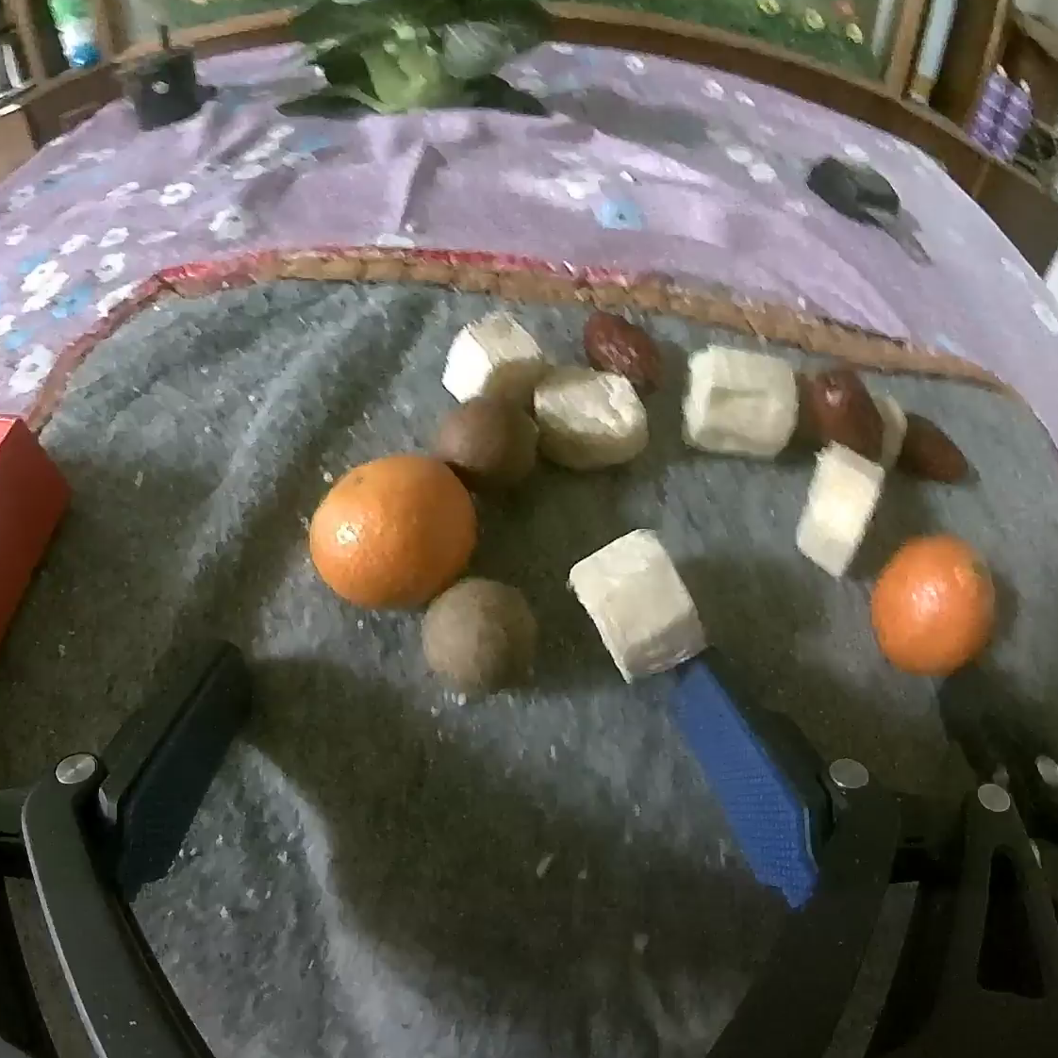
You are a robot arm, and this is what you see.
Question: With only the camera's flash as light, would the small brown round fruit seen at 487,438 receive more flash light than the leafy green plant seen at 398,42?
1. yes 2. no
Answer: 1

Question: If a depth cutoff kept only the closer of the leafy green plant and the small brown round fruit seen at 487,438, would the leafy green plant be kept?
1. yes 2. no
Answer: 2

